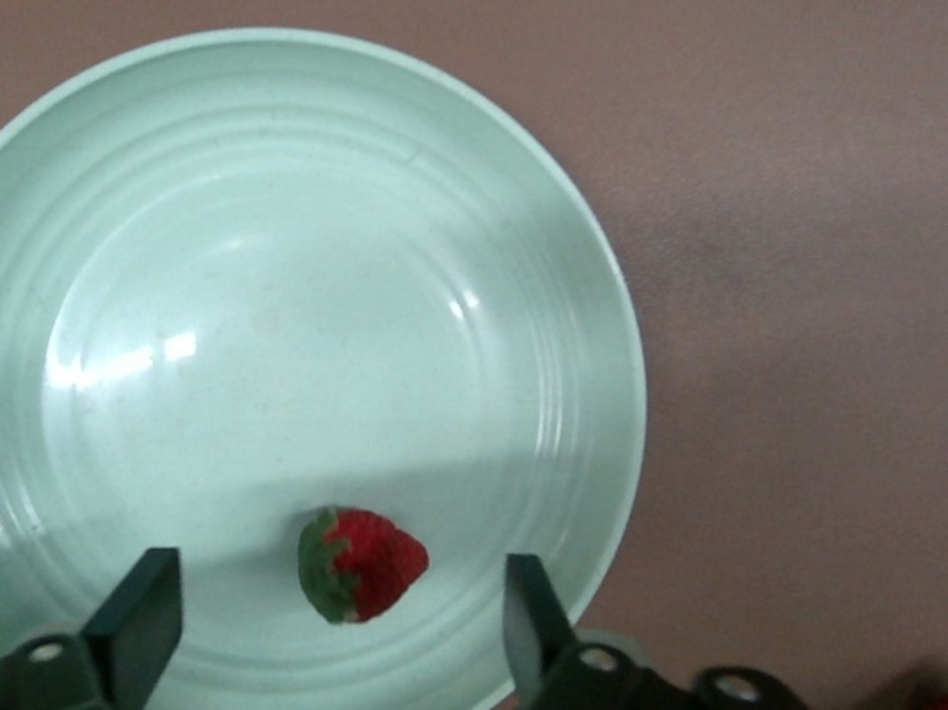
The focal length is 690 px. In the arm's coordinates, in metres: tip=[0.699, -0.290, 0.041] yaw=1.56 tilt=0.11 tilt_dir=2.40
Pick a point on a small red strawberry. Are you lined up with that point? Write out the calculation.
Small red strawberry: at (357, 561)
Where the gripper would land: (341, 582)
Error right in the picture ≈ 0.004 m
Error up in the picture ≈ 0.005 m
Picture right, in the arm's axes = (cos(yaw), sin(yaw)) = (cos(1.56), sin(1.56)) = (0.011, 1.000)
Picture up, in the arm's axes = (-sin(yaw), cos(yaw)) = (-1.000, 0.011)
Move = error right × picture right + error up × picture up = 0.004 × (0.011, 1.000) + 0.005 × (-1.000, 0.011) = (-0.005, 0.004) m
New position = tip + move = (0.699, -0.290) + (-0.005, 0.004) = (0.694, -0.286) m
Distance to move = √((-0.005)² + 0.004²) = 0.006 m
Lined up (within 0.02 m)? 0.006 < 0.02, so yes
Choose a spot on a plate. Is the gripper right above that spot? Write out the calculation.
Plate: at (263, 277)
Where the gripper would land: (341, 582)
Error right in the picture ≈ -0.021 m
Error up in the picture ≈ 0.082 m
Picture right, in the arm's axes = (cos(yaw), sin(yaw)) = (cos(1.56), sin(1.56)) = (0.011, 1.000)
Picture up, in the arm's axes = (-sin(yaw), cos(yaw)) = (-1.000, 0.011)
Move = error right × picture right + error up × picture up = -0.021 × (0.011, 1.000) + 0.082 × (-1.000, 0.011) = (-0.082, -0.020) m
New position = tip + move = (0.699, -0.290) + (-0.082, -0.020) = (0.617, -0.310) m
Distance to move = √((-0.082)² + (-0.020)²) = 0.084 m
Lined up (within 0.02 m)? 0.084 ≥ 0.02, so no
